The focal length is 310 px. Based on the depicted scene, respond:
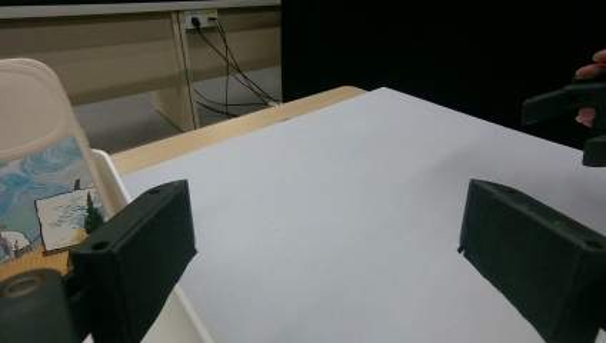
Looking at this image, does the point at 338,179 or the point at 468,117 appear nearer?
the point at 338,179

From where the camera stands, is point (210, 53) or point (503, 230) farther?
point (210, 53)

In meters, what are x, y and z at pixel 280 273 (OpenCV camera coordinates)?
(-0.017, 0.086, 0.259)

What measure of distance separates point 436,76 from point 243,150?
3.038ft

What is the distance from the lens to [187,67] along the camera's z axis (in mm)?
1577

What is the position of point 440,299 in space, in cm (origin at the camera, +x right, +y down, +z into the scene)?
(11.1, 10.2, 24.4)

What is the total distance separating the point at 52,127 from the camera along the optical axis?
207mm

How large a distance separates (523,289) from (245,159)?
357mm

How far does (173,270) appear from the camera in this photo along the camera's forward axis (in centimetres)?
8.4

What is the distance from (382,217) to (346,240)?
5.4 cm

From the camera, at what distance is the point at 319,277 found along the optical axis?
257mm

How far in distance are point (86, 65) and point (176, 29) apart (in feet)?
1.376

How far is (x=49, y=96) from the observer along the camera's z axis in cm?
20.4

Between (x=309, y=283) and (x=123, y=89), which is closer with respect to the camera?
(x=309, y=283)

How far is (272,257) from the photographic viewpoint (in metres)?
0.272

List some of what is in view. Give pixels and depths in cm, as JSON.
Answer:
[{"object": "phone case", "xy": [43, 177], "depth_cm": 20.6}]

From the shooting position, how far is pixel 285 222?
0.311 metres

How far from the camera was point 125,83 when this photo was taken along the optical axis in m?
1.447
